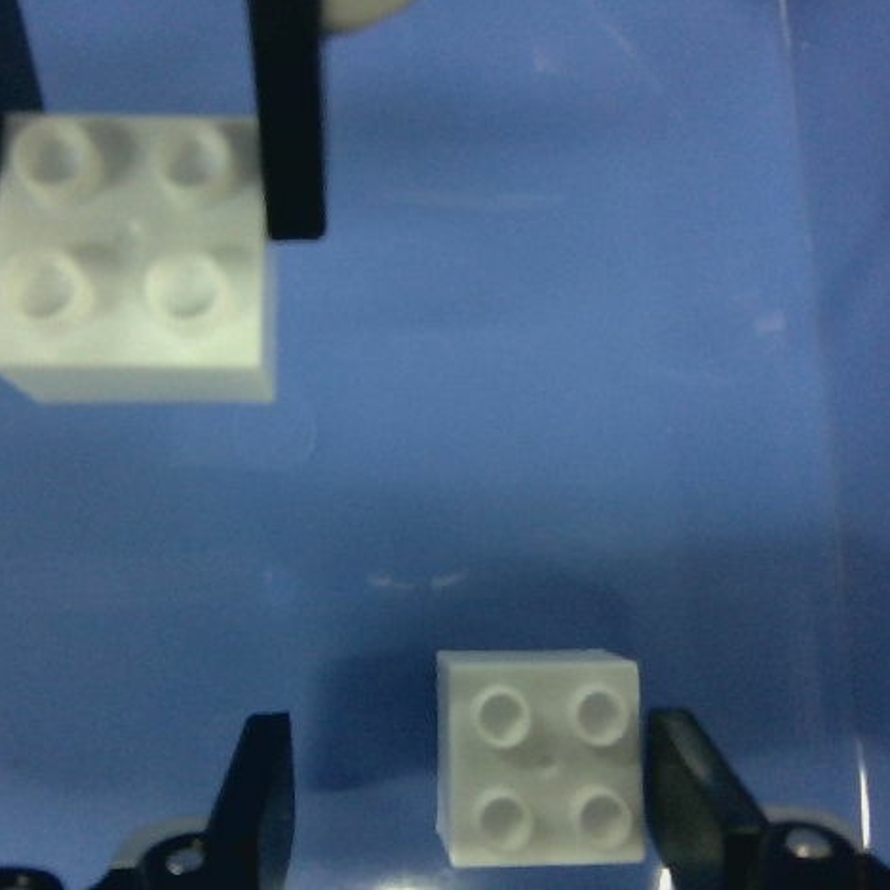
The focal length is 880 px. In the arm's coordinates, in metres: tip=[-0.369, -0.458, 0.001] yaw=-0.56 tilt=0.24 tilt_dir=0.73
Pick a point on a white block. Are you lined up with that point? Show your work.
White block: pixel (539, 727)
Where the gripper would land: (466, 752)
Gap right in the picture ≈ 0.009 m
Gap up in the picture ≈ 0.008 m
Picture right, in the arm's axes = (cos(yaw), sin(yaw)) = (cos(-0.56), sin(-0.56)) = (0.847, -0.531)
Picture up, in the arm's axes = (-sin(yaw), cos(yaw)) = (0.531, 0.847)
Move = gap right × picture right + gap up × picture up = 0.009 × (0.847, -0.531) + 0.008 × (0.531, 0.847) = (0.012, 0.002) m
Target = tip + move = (-0.369, -0.458) + (0.012, 0.002) = (-0.357, -0.456) m
Length of the move = √(0.012² + 0.002²) = 0.012 m
Lined up (within 0.02 m)? 0.012 < 0.02, so yes
